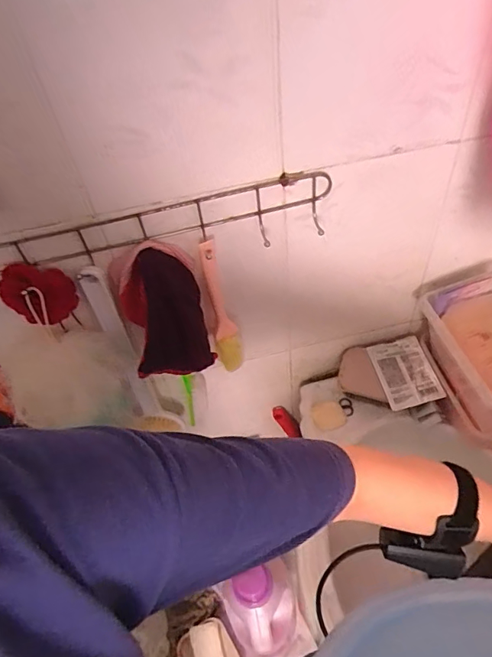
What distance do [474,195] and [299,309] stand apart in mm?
250

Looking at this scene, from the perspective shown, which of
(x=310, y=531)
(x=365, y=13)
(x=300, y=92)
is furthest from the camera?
(x=300, y=92)

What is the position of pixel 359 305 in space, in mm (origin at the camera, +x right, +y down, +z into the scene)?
(161, -32, 656)

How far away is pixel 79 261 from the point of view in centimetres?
50.3

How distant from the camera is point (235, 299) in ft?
1.953

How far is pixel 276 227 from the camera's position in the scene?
0.522 metres

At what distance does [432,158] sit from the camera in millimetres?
498

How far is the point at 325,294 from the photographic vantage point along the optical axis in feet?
2.052

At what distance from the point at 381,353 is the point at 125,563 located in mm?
558

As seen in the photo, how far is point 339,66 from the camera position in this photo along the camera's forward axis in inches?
15.73

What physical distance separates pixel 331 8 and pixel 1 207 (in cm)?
33.2

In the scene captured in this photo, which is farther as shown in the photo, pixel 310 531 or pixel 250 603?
pixel 250 603

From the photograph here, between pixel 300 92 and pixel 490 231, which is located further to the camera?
pixel 490 231

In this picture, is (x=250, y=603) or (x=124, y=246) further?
(x=250, y=603)

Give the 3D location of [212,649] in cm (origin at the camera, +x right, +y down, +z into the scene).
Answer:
(-6.1, 58.6, 83.2)

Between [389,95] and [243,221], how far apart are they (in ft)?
0.601

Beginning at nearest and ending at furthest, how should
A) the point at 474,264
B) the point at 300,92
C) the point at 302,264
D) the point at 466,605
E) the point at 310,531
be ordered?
1. the point at 310,531
2. the point at 300,92
3. the point at 466,605
4. the point at 302,264
5. the point at 474,264

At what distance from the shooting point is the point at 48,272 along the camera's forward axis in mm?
507

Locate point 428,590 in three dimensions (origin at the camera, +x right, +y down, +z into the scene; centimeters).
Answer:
(18.6, 26.6, 46.0)

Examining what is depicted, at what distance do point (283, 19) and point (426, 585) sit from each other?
0.528 metres

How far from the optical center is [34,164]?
42.9cm

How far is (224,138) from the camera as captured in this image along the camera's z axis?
16.81 inches

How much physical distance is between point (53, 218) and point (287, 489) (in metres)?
0.346
